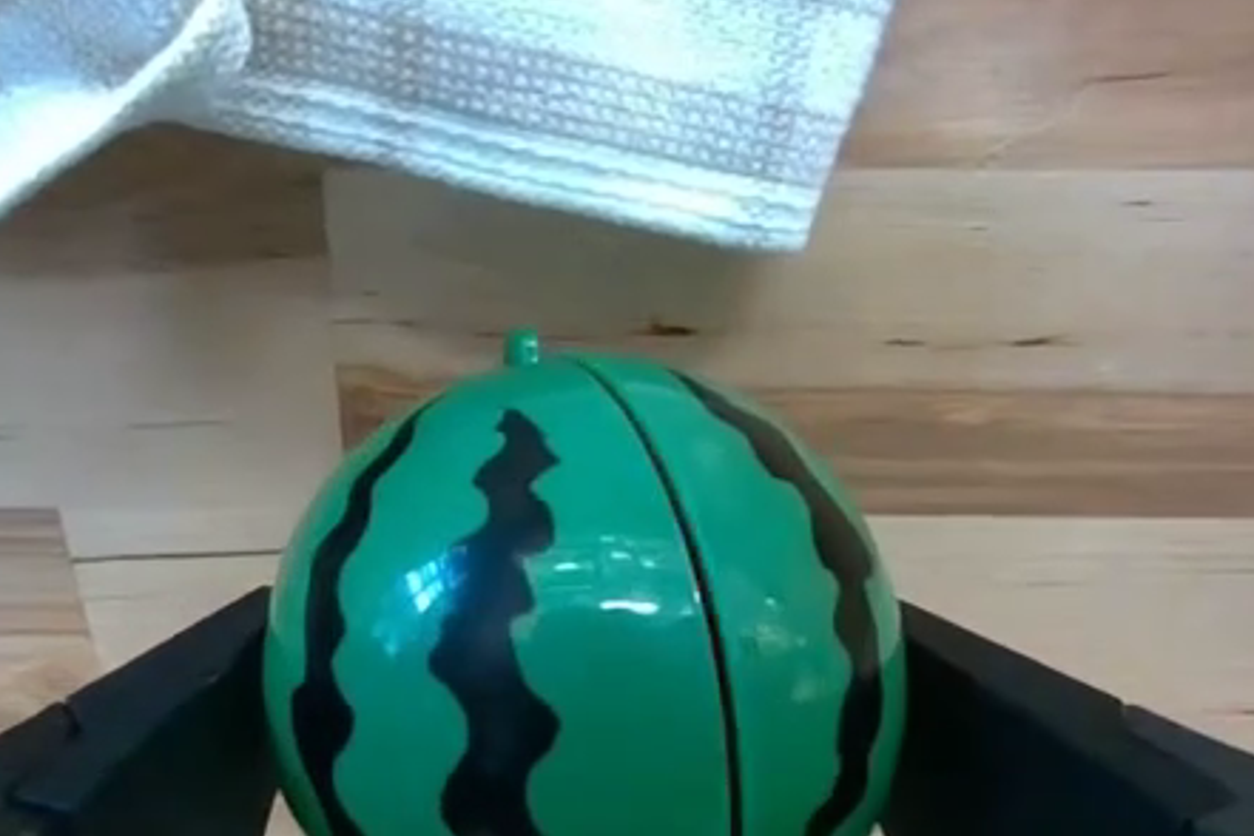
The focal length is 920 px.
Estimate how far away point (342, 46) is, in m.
0.080
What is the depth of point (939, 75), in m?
0.095
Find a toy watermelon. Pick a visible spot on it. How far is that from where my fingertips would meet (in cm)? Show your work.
Where the fingertips would meet: pixel (584, 636), depth ≈ 11.0 cm
Toy watermelon: pixel (584, 646), depth ≈ 6.8 cm
Ahead = object depth - fingertip depth = 6.8 - 11.0 = -4.2 cm
Right of the fingertips ≈ -0.4 cm
Down from the fingertips ≈ -0.6 cm
Total distance = sqrt(ahead^2 + right^2 + down^2) = sqrt((-4.2)^2 + (-0.4)^2 + (-0.6)^2) = 4.3 cm
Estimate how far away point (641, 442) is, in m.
0.075
